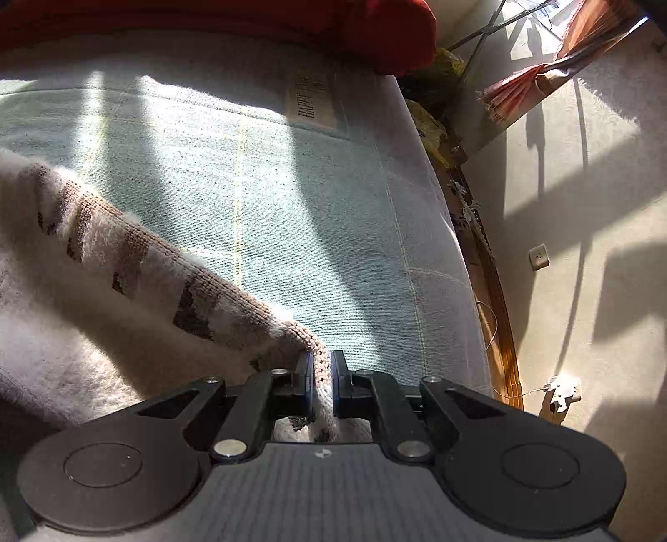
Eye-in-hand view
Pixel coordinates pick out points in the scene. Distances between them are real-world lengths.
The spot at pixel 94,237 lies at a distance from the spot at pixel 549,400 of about 137.2cm.
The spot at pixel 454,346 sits 34.1cm from the camera.
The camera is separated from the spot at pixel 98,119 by 22.9cm.
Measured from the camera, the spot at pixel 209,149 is 28.1cm away.
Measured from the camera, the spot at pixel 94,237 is 12.7cm away.
